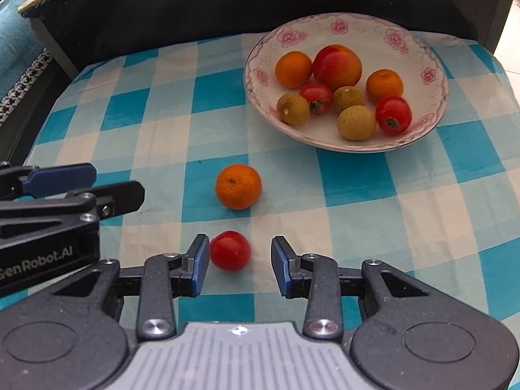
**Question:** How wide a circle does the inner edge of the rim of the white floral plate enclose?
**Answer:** 17 cm

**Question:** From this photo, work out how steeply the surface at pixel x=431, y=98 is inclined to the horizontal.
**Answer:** 51°

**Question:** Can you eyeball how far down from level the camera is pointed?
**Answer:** 64°

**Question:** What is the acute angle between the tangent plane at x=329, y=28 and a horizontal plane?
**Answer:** 46°

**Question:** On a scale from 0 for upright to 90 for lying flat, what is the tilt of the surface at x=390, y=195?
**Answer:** 90°

